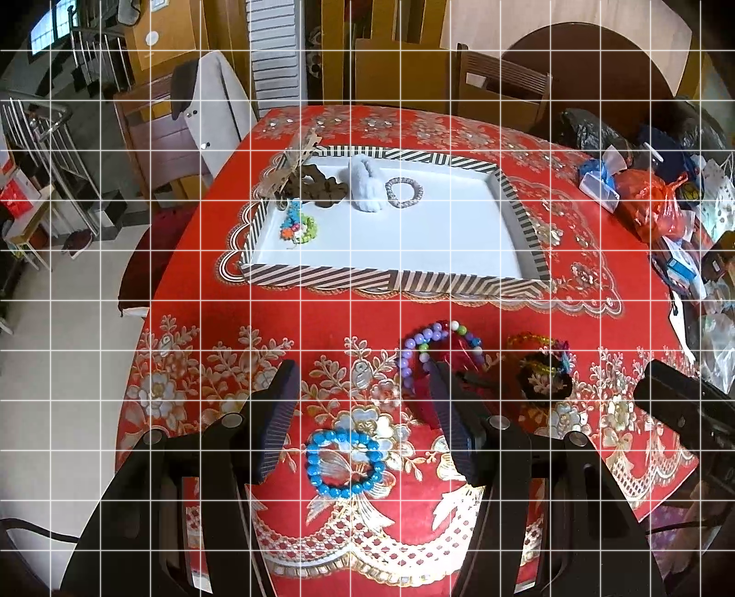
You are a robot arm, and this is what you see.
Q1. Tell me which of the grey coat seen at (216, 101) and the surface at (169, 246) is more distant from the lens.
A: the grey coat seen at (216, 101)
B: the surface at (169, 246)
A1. B: the surface at (169, 246)

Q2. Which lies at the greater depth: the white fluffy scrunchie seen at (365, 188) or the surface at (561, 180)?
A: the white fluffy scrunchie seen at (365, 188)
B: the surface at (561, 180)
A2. B: the surface at (561, 180)

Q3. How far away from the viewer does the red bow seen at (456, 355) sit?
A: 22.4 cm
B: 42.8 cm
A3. A: 22.4 cm

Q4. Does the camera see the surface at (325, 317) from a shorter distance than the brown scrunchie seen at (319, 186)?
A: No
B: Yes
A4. B: Yes

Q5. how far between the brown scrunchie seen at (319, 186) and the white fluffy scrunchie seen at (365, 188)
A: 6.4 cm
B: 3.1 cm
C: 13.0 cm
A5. A: 6.4 cm

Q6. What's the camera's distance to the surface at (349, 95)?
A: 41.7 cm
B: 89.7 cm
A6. B: 89.7 cm

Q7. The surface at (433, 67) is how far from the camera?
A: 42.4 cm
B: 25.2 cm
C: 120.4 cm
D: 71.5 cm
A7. D: 71.5 cm

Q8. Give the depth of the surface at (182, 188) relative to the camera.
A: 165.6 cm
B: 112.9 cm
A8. B: 112.9 cm

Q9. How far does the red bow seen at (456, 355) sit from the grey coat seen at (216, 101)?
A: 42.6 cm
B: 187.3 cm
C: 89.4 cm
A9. C: 89.4 cm

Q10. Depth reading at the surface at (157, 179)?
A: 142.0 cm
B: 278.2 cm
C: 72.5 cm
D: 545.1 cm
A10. C: 72.5 cm

